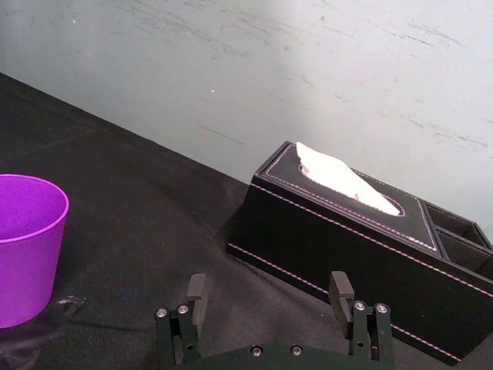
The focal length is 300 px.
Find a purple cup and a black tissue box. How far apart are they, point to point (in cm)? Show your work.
Purple cup: pixel (33, 203), depth: about 20.2 cm
Black tissue box: pixel (421, 261), depth: about 24.6 cm
Gap across the image: about 29.0 cm
Depth gap = 24.6 - 20.2 = 4.4 cm
Straight-line distance = sqrt(gap across the image^2 + depth gap^2) = sqrt(29.0^2 + 4.4^2) = 29.3 cm
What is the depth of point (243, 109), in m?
0.676
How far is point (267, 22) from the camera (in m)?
0.595
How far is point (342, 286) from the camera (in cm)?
16.5
